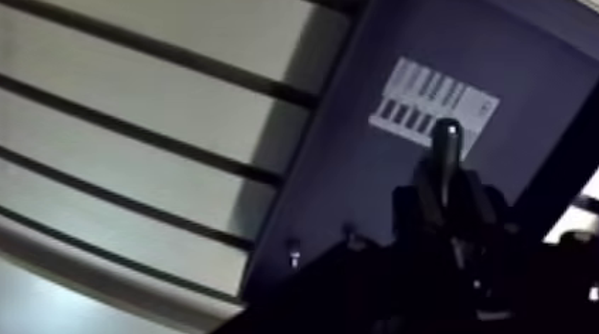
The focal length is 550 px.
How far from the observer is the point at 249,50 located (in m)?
0.239

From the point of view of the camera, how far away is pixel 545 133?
0.777 feet

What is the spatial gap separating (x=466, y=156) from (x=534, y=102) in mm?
42

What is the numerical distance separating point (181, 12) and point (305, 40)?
0.187 ft

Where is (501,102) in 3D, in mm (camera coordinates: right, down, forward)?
(90, -29, 231)

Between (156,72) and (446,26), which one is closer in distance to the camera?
(446,26)

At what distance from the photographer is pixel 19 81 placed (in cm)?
26.5

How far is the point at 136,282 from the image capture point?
1.115 feet

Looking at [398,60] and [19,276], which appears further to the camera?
[19,276]

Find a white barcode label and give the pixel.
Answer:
(434, 105)

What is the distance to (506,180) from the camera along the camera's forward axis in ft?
0.833

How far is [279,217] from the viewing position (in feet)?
0.922

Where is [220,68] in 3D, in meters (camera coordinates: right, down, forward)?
(-0.038, -0.046, 0.251)

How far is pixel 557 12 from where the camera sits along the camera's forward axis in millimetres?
182

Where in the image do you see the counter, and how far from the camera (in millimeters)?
(105, 51), 248 millimeters

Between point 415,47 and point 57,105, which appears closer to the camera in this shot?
point 415,47

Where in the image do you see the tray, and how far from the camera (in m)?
(560,79), 0.221 m

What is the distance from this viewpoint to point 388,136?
248 millimetres

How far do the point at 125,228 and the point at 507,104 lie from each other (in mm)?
223

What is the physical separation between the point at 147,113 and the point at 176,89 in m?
0.021
